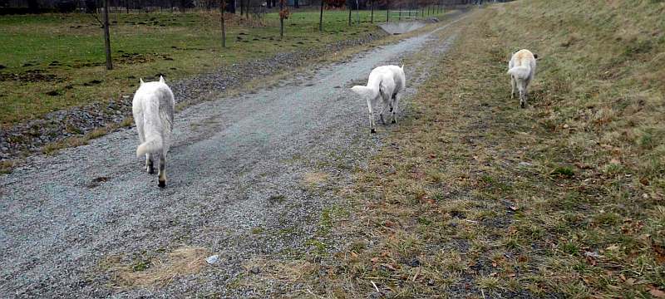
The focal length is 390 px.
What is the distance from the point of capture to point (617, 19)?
602 inches

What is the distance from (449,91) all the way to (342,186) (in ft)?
27.4

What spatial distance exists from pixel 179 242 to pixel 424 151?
16.5 ft

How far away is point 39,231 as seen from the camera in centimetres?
518

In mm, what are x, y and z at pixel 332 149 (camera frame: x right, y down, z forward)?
(9, 9, 8406)

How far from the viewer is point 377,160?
7.64 meters

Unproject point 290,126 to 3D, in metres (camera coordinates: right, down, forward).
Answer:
(-1.11, -0.61, 10.25)

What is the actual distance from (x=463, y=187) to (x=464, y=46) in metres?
22.7

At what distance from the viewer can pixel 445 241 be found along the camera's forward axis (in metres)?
4.92

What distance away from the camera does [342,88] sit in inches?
597

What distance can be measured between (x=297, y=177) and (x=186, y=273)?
296 centimetres

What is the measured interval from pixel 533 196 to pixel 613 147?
8.79ft

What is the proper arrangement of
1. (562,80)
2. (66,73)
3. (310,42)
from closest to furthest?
(562,80)
(66,73)
(310,42)

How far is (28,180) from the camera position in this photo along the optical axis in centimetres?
683

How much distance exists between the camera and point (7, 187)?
6535 millimetres

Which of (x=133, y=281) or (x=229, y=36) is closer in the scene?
(x=133, y=281)

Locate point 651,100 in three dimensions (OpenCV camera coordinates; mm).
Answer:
(6881, -1068, 8359)

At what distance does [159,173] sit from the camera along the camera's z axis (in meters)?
6.58

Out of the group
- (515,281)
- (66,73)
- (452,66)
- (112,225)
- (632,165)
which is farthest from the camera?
(452,66)

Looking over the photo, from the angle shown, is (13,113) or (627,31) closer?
(13,113)

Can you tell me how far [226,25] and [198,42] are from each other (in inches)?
512

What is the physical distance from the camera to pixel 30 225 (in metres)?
5.33

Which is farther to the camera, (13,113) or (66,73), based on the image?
(66,73)
